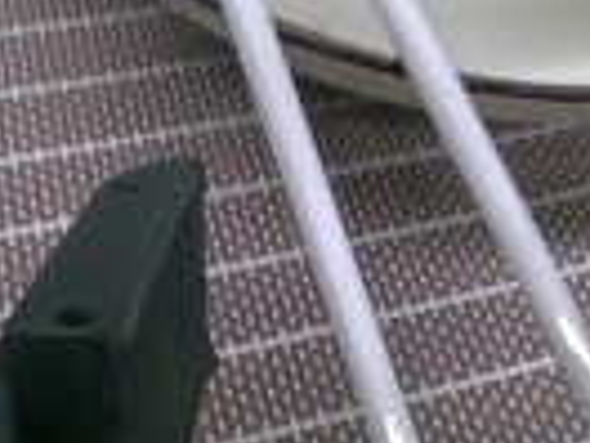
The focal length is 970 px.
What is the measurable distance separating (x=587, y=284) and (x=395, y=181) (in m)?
0.034

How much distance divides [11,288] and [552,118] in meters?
0.080

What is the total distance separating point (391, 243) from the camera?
148 millimetres

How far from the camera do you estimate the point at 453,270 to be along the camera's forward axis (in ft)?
0.482

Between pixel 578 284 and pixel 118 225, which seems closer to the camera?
pixel 118 225

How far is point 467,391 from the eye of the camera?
0.451 feet

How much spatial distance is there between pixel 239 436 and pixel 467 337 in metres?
0.036

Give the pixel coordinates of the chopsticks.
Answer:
(283, 109)

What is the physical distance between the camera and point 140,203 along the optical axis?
0.087 meters

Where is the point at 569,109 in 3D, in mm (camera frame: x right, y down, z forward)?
(37, -15, 129)

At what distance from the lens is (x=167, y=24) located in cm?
16.6

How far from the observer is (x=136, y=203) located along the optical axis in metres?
0.087

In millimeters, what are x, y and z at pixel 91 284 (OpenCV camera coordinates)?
(-15, 5, 75)

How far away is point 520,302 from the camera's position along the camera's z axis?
14.5cm

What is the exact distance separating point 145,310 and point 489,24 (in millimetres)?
105

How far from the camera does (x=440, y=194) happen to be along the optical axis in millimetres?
153
